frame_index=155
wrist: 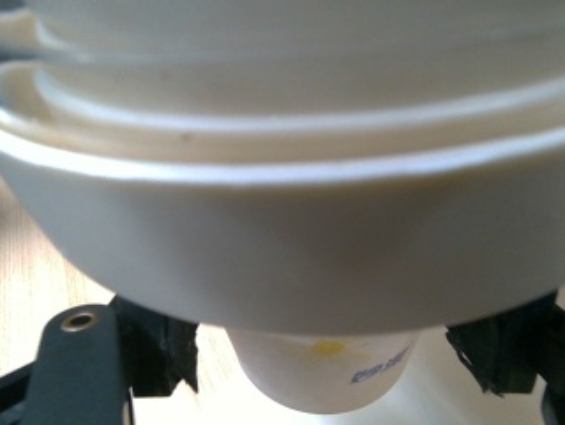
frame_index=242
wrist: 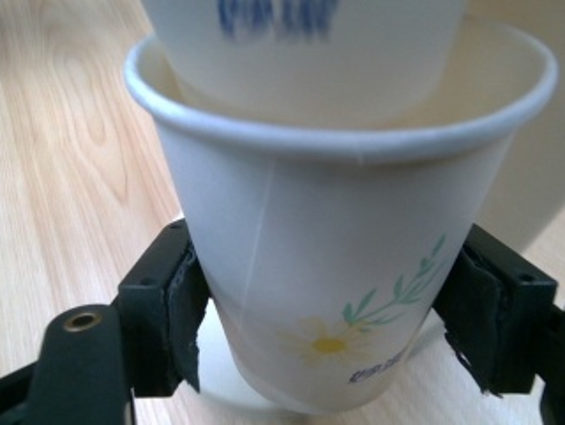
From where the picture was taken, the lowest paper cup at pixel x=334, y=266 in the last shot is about 6 centimetres away.
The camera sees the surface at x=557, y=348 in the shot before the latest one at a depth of 7 centimetres.
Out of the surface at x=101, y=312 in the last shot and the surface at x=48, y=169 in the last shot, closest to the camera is the surface at x=101, y=312 in the last shot.
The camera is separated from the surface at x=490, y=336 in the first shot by 7 centimetres.
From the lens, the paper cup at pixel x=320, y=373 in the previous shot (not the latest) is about 8 centimetres away.
